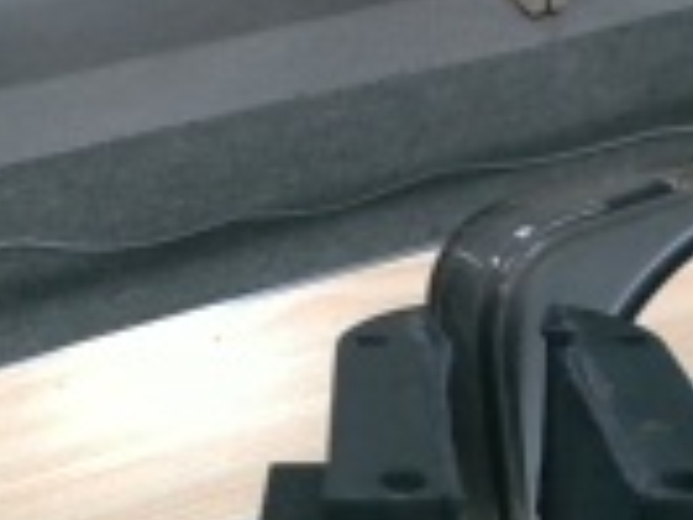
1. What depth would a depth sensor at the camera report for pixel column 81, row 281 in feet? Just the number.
4.5
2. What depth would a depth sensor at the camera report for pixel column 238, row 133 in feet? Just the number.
5.2
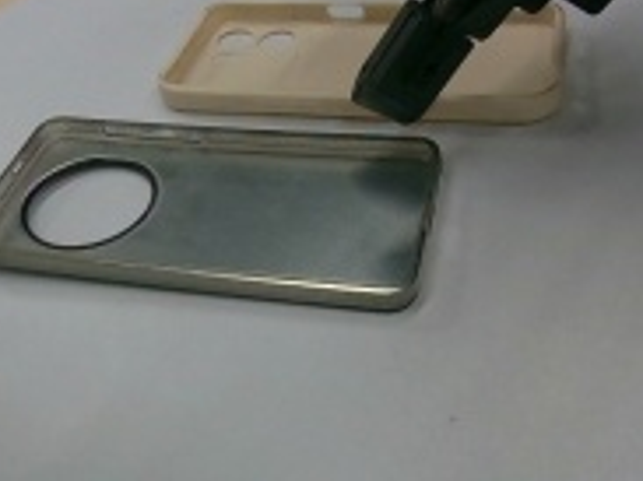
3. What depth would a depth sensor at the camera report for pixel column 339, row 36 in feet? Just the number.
1.2
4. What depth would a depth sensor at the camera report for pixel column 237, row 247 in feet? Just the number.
0.9
